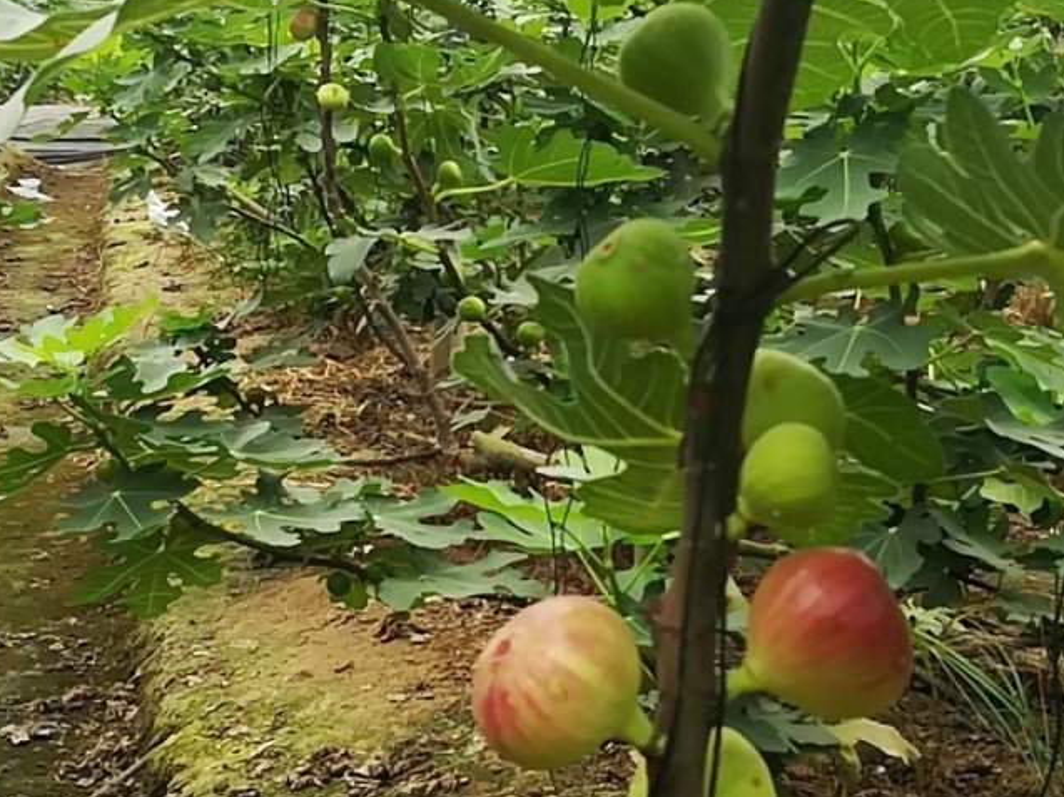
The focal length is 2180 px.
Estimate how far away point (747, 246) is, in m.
0.583
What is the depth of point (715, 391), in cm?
59.4
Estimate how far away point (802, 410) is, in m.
0.631
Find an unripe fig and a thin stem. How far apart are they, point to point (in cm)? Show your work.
Unripe fig: at (558, 682), depth ≈ 62.9 cm
Thin stem: at (542, 55), depth ≈ 60.7 cm
Difference in the image plane ≈ 17.7 cm
Depth difference = 62.9 - 60.7 = 2.2 cm
Straight-line distance = √(difference in the image plane² + depth difference²) = √(17.7² + 2.2²) = 17.8 cm
